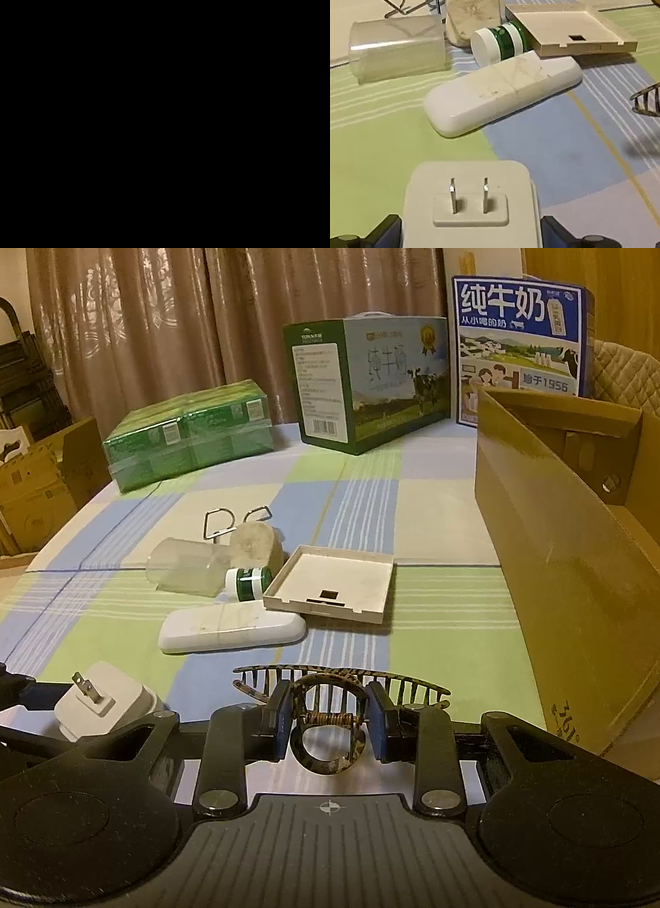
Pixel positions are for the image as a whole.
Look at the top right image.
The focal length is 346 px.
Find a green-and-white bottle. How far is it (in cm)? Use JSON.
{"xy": [498, 45], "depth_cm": 24.0}
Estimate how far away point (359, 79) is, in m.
0.255
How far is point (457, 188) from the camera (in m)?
0.146
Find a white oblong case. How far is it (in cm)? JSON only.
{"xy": [505, 96], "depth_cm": 21.8}
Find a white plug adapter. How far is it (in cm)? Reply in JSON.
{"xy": [470, 214], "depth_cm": 13.5}
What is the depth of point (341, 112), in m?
0.237
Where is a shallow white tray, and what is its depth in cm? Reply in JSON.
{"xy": [569, 29], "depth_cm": 27.2}
